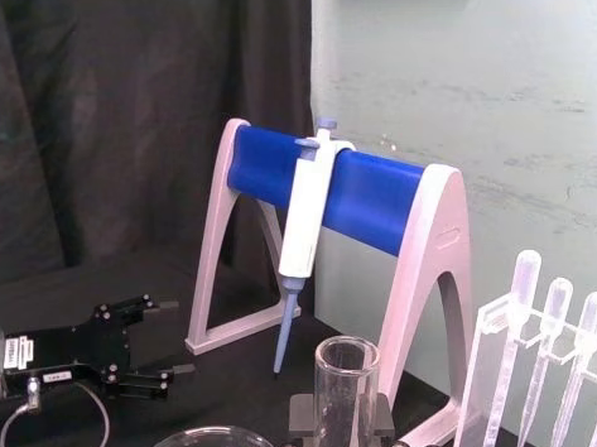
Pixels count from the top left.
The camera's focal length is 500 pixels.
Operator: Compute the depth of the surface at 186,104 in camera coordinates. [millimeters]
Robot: It's 853 millimeters away.
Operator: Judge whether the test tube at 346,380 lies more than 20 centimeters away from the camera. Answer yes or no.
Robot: No.
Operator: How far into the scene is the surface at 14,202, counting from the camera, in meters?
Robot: Close to 0.738 meters.
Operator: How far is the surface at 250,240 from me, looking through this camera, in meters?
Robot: It's roughly 1.049 meters from the lens.
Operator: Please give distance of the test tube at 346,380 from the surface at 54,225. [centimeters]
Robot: Approximately 76.8 centimeters.
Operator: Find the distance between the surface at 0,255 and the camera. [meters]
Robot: I'd say 0.749 meters.
